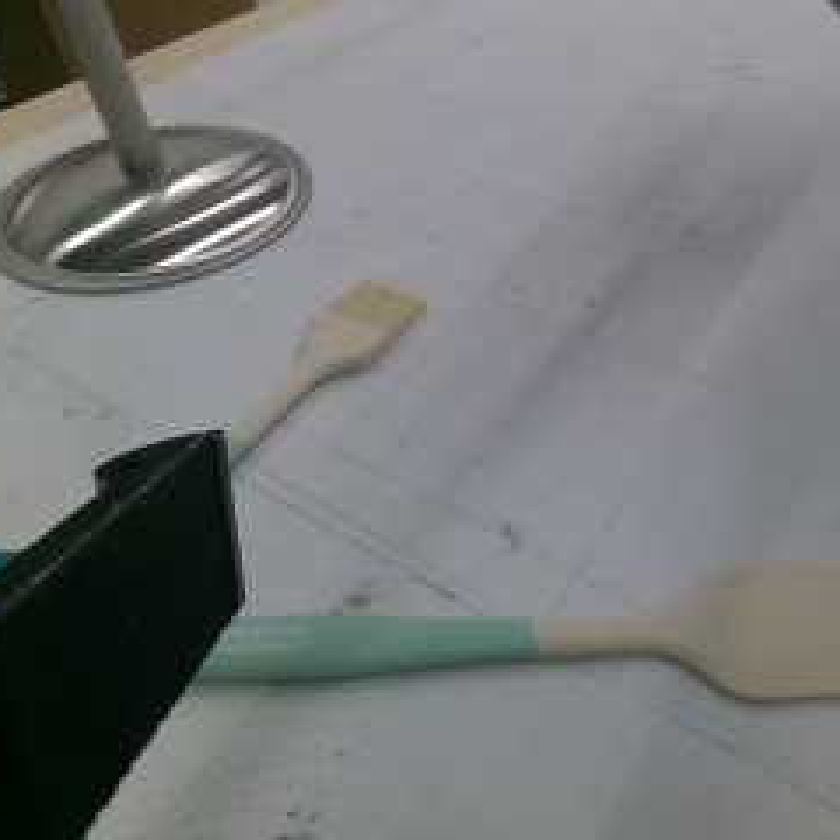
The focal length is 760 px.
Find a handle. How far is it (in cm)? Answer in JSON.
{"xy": [285, 649], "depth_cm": 20.0}
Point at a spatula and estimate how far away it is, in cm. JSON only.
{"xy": [785, 628], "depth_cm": 21.2}
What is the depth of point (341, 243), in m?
0.34
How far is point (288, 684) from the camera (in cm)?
19.9
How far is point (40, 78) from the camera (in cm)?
154.0
